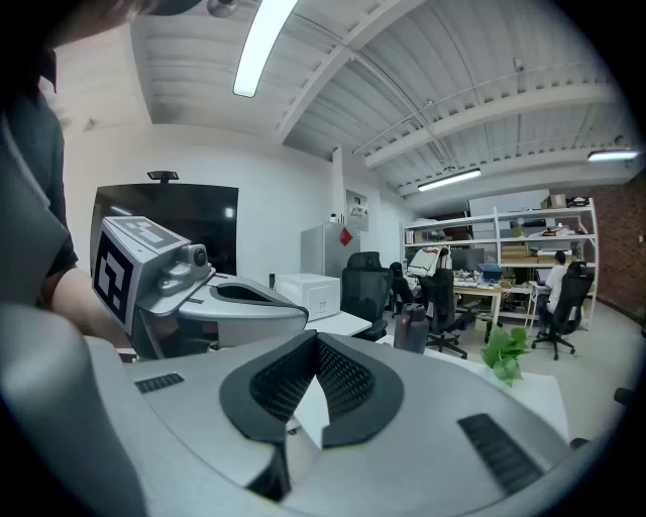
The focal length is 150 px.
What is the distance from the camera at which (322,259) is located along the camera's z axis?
4.843 feet

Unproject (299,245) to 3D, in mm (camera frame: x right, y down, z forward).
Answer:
(-251, -137, 1923)

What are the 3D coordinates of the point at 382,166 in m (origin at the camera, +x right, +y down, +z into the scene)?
(1.205, -1.733, 2.555)

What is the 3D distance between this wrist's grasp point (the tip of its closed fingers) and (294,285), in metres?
0.857

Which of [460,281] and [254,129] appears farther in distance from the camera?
[460,281]

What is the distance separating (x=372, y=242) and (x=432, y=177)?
218.3 cm

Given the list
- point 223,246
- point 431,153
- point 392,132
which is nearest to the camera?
point 223,246

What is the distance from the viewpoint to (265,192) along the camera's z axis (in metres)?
1.693

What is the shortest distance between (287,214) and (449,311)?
208.8 cm

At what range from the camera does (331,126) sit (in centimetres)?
168.1

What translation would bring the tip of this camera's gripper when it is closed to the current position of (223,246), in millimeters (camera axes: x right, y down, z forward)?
(-685, -124, 899)

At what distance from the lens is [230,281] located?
0.151m

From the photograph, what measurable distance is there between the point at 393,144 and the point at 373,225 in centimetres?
130.8

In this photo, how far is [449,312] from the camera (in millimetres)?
1181

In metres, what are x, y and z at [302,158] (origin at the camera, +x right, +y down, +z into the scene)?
(-0.238, -1.406, 1.953)

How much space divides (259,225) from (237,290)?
166.4 centimetres

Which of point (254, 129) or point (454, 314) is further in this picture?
point (254, 129)

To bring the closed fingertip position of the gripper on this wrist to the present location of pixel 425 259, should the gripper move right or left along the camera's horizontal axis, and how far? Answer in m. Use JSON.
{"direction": "right", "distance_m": 1.031}

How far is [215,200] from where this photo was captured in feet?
3.166

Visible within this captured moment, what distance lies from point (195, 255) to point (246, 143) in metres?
2.134

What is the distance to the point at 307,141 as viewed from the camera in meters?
1.982

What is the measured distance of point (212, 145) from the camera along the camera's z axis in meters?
1.322

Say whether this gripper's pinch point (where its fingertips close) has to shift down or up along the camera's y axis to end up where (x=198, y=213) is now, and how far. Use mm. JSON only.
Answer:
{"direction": "up", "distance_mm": 361}

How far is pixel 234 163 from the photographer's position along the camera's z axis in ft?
4.849

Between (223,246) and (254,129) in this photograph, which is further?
(254,129)

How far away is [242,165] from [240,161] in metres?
0.061

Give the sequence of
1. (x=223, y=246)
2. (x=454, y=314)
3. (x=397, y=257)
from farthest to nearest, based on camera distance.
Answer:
(x=397, y=257)
(x=454, y=314)
(x=223, y=246)
